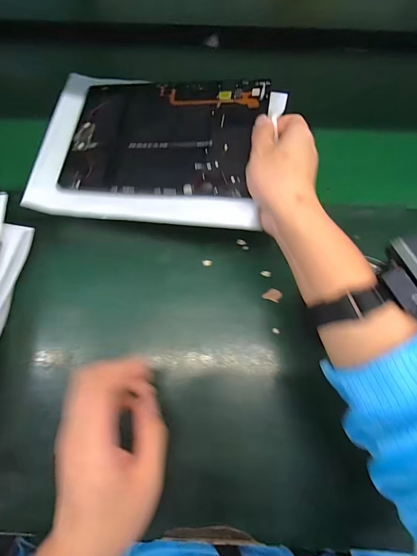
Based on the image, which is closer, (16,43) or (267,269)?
(267,269)

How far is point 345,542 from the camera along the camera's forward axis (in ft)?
1.07

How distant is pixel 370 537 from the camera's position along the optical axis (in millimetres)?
319

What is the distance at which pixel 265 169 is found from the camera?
29.3cm

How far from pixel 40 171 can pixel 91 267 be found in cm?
12.7

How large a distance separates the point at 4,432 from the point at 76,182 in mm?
303

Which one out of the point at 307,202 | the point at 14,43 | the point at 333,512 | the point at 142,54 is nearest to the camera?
the point at 307,202

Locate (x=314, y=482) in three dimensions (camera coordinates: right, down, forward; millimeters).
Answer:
(123, 239, 362)

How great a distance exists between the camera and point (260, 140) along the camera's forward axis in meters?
0.32

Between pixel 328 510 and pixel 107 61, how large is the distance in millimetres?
872

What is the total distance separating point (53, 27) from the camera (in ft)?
2.00

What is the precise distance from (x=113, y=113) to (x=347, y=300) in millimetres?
355

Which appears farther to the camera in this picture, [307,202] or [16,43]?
[16,43]

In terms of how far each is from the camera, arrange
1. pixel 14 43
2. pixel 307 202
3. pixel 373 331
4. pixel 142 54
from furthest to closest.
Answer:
pixel 142 54 > pixel 14 43 > pixel 307 202 > pixel 373 331

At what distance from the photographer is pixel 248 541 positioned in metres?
0.31

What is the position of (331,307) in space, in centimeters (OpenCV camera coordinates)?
(10.1, 2.5, 25.8)

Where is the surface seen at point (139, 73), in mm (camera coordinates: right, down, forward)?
(-156, -460, 716)

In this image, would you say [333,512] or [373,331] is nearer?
[373,331]

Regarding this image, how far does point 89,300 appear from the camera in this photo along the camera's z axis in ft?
1.27

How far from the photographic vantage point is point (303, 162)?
29.0cm

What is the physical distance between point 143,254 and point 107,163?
11.5 centimetres

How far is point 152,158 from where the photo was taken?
36.6cm

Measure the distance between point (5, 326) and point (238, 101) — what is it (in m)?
0.38
